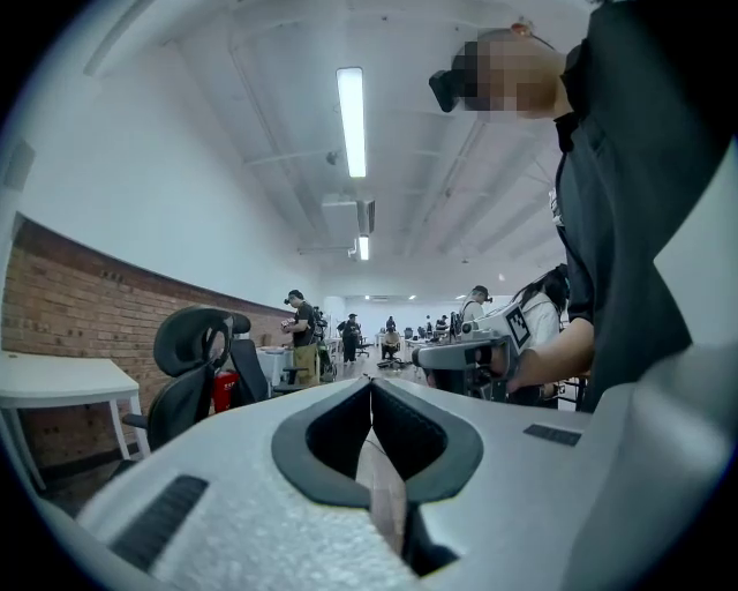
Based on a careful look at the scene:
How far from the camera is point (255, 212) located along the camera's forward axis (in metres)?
2.143

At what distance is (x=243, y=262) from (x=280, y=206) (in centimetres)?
133.7

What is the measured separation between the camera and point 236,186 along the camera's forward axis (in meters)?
1.668

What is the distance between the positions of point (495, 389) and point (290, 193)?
320.2cm

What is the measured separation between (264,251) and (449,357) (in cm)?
299.6

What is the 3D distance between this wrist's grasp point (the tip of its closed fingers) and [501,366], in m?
0.197

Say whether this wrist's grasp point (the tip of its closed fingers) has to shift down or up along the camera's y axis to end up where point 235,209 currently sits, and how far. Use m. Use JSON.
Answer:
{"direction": "up", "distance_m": 1.091}

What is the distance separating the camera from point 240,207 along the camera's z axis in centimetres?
181.9

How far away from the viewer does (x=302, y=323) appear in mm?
2233

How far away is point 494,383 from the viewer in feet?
0.664

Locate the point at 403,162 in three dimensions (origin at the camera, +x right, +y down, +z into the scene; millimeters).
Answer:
(485, -1958, 2241)

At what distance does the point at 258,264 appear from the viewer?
2.361 m

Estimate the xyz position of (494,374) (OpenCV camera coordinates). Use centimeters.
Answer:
(17.7, 11.8, 20.6)

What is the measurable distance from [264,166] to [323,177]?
88.5cm

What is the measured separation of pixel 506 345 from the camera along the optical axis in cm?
19.5

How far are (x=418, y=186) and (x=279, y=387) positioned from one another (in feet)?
11.042

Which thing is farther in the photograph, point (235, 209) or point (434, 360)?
point (235, 209)

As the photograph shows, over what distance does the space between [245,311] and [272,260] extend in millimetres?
1019

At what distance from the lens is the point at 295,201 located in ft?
8.683

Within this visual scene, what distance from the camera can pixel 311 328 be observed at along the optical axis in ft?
7.645

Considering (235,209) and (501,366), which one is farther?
(235,209)

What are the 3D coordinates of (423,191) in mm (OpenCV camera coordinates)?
(963, -1841, 2834)

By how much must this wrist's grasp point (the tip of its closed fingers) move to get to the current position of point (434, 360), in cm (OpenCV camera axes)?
(7.1, 3.1, 9.1)
